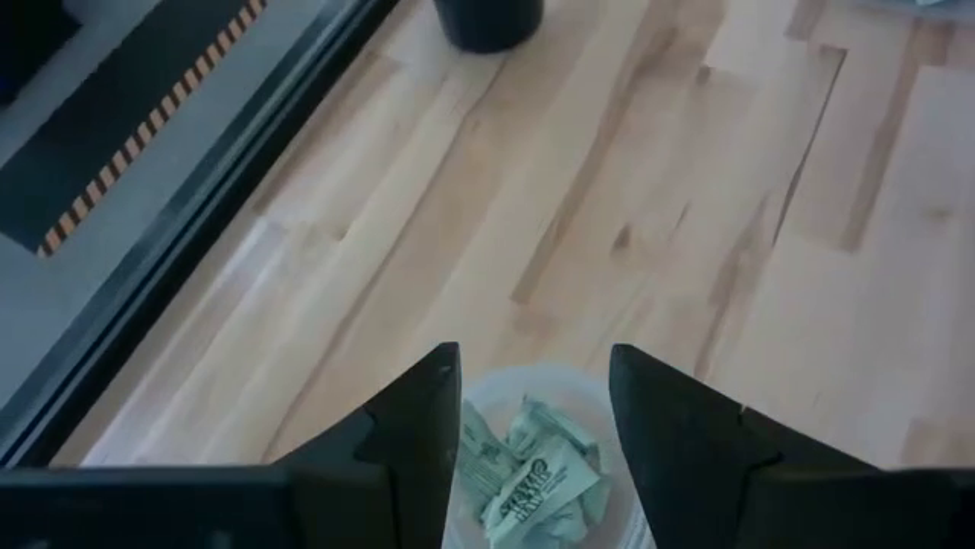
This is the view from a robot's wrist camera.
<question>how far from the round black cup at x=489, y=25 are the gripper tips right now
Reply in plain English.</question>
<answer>Distance is 34.2 cm.</answer>
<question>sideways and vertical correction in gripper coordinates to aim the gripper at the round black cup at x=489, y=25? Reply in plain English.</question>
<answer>The gripper should go 1.3 cm to the left and 11.0 cm up.</answer>
